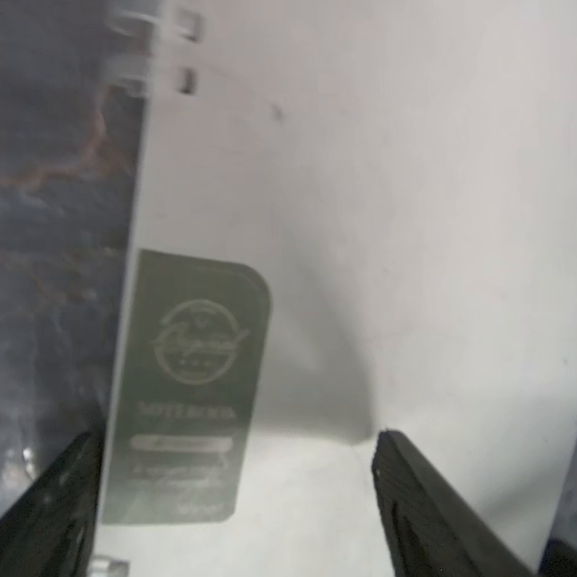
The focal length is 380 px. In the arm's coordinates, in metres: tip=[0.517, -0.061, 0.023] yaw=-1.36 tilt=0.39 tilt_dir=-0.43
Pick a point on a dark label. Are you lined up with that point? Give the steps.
Dark label: at (195, 384)
Where the gripper would land: (226, 439)
Error right in the image ≈ -0.008 m
Error up in the image ≈ 0.016 m
Image right, in the arm's axes = (cos(yaw), sin(yaw)) = (cos(-1.36), sin(-1.36)) = (0.209, -0.978)
Image up, in the arm's axes = (-sin(yaw), cos(yaw)) = (0.978, 0.209)
Move = error right × image right + error up × image up = -0.008 × (0.209, -0.978) + 0.016 × (0.978, 0.209) = (0.014, 0.011) m
New position = tip + move = (0.517, -0.061) + (0.014, 0.011) = (0.531, -0.050) m
Distance to move = √(0.014² + 0.011²) = 0.018 m
Lined up (within 0.02 m)? 0.018 < 0.02, so yes
